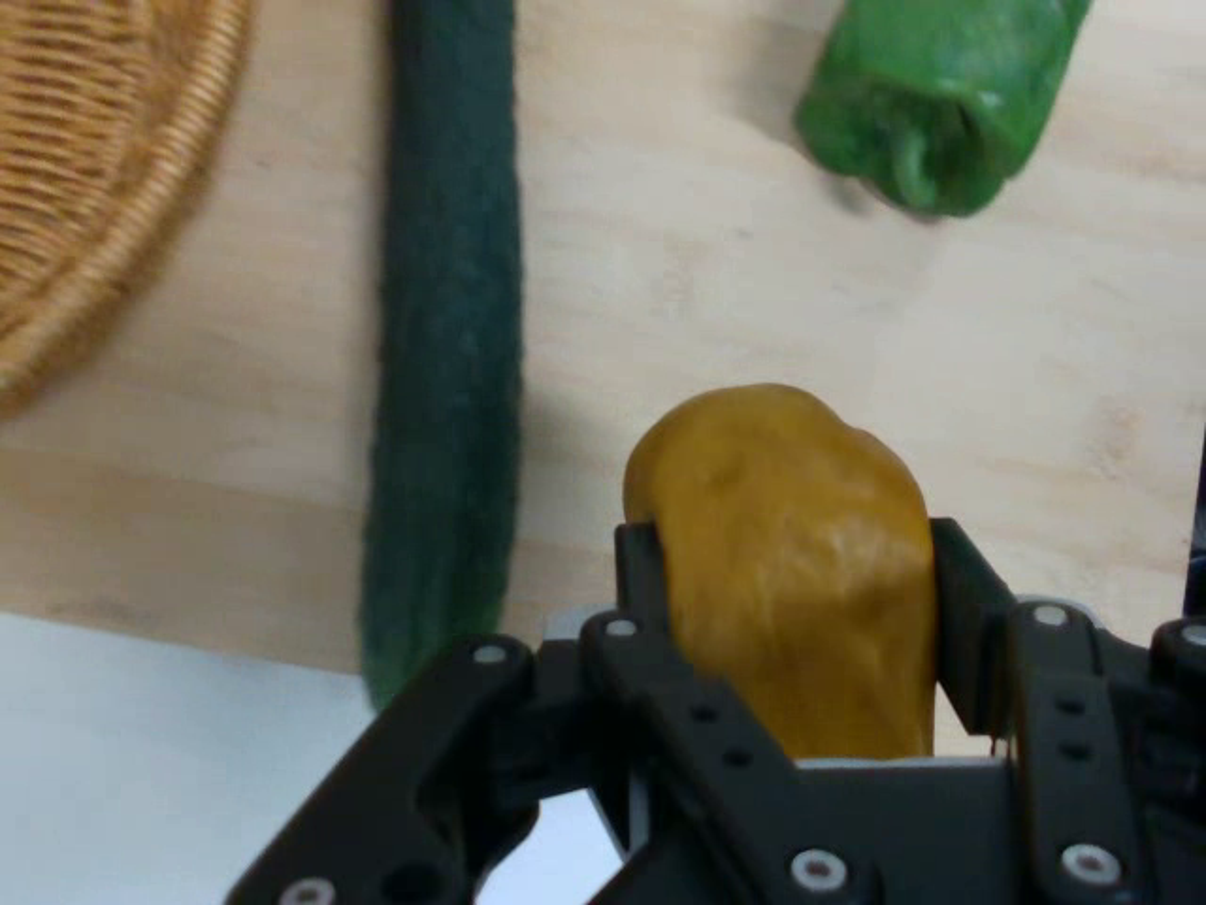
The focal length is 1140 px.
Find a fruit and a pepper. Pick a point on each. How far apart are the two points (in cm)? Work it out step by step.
Fruit: pixel (801, 568), depth: about 16.7 cm
Pepper: pixel (937, 85), depth: about 28.1 cm
Difference across the image: about 11.9 cm
Depth difference = 28.1 - 16.7 = 11.4 cm
Distance = sqrt(difference across the image^2 + depth difference^2) = sqrt(11.9^2 + 11.4^2) = 16.5 cm
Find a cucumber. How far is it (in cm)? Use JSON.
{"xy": [447, 361], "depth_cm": 29.3}
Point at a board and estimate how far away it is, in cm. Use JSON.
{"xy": [754, 285], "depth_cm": 33.7}
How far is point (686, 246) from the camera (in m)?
0.34
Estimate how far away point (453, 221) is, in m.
0.30
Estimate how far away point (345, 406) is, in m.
0.32
